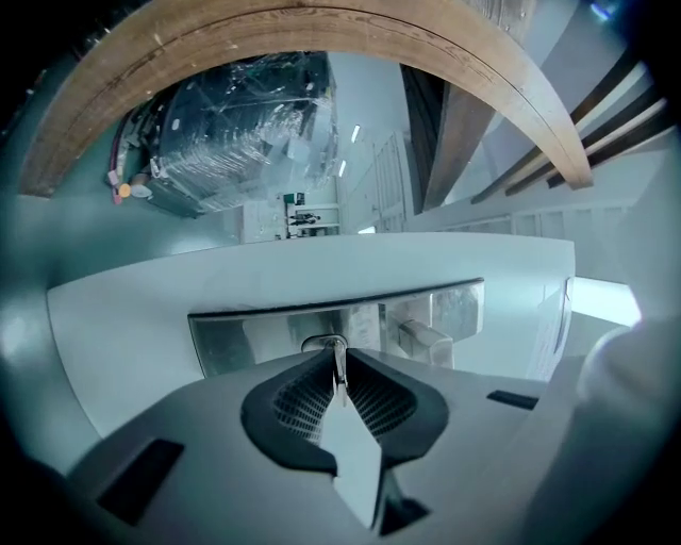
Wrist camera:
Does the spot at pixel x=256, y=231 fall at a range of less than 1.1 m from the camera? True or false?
false
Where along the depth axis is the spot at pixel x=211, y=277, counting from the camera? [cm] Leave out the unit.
12.2
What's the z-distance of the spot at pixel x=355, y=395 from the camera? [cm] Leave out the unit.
9.5
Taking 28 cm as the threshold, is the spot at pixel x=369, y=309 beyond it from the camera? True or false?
false
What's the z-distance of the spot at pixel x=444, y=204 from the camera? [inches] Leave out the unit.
60.3
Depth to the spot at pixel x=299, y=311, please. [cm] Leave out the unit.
13.0
